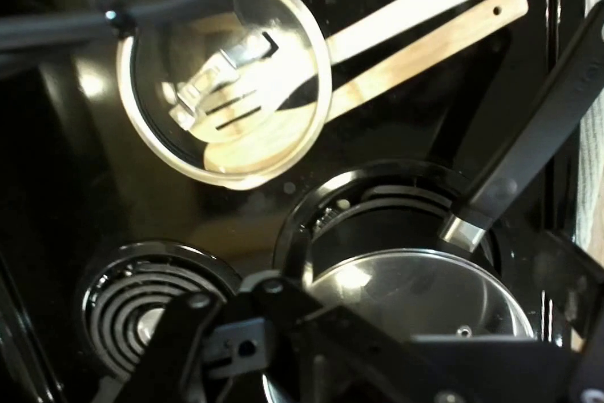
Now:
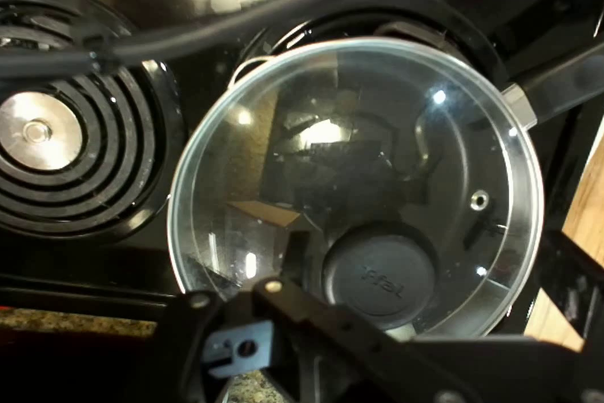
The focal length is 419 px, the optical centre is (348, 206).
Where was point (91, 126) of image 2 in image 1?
hidden
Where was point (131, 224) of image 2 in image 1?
hidden
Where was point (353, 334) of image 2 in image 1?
on the gripper
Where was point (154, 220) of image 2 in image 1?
hidden
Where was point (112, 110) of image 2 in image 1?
hidden
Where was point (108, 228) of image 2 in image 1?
hidden
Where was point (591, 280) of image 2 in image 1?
on the gripper
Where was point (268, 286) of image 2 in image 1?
on the gripper
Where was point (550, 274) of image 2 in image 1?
on the gripper
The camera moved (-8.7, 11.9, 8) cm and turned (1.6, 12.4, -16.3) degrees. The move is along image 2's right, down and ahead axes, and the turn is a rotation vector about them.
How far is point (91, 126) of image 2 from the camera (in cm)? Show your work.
Same point in image 1: hidden, so can't triangulate
Estimated depth ~ 29.2 cm
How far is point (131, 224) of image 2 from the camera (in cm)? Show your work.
Same point in image 1: hidden, so can't triangulate
Estimated depth ~ 32.6 cm
